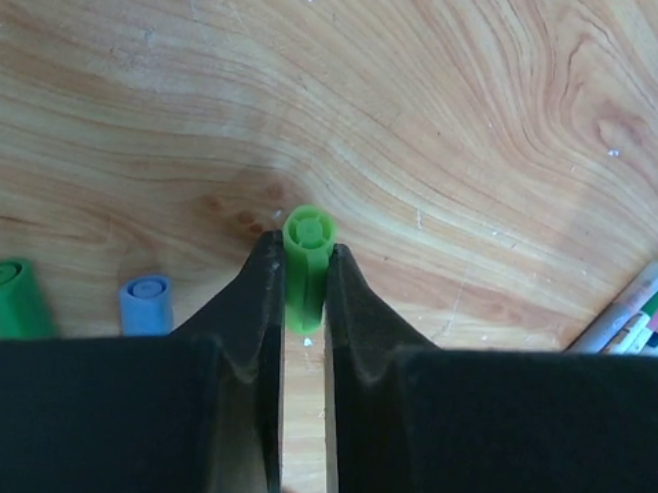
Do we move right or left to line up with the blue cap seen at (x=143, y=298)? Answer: left
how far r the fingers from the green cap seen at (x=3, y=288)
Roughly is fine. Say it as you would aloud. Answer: seventy-four millimetres
